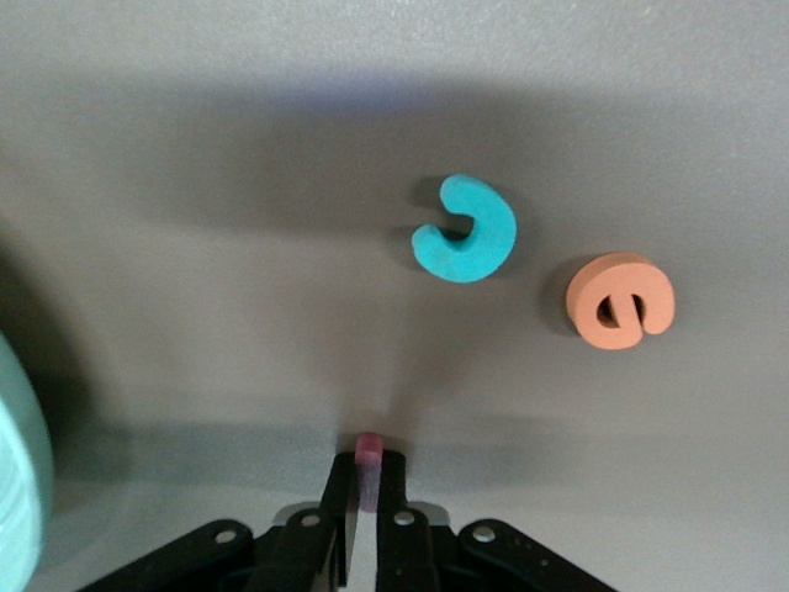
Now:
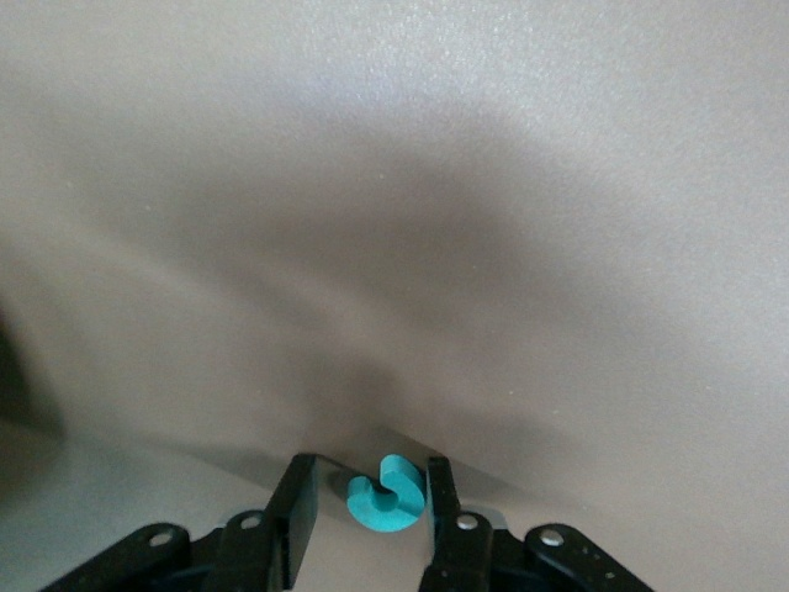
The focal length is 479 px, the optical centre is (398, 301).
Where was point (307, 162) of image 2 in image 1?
out of view
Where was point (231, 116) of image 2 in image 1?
out of view
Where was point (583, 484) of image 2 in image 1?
[723, 113]
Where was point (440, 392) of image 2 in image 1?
[477, 48]
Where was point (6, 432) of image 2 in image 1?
[19, 329]
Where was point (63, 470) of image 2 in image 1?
[97, 354]
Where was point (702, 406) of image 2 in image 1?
out of view
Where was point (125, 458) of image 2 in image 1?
[150, 312]
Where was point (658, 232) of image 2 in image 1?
out of view
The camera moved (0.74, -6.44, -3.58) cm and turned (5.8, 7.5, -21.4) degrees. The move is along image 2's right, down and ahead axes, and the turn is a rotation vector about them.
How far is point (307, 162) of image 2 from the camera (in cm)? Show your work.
In image 1: out of view, so can't triangulate
Estimated depth: about 12.3 cm
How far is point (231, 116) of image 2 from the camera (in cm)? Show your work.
In image 1: out of view, so can't triangulate
Estimated depth: about 11.9 cm
